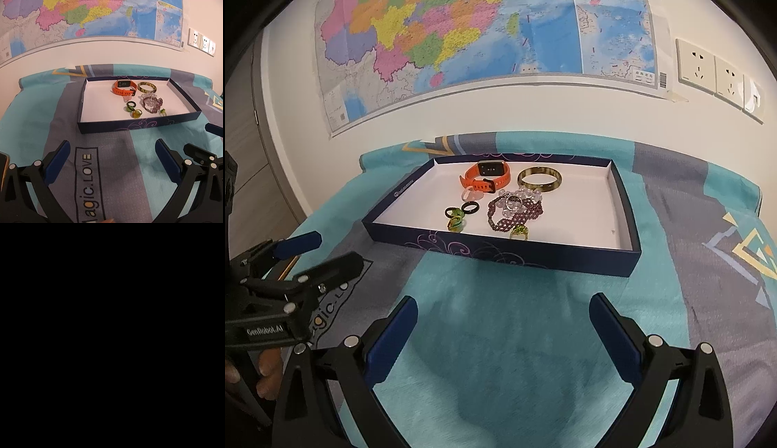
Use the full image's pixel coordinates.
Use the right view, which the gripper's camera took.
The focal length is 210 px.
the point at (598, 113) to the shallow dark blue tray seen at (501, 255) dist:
30.3 cm
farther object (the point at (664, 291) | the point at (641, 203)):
the point at (641, 203)
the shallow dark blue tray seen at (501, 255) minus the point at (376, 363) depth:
12.2 cm
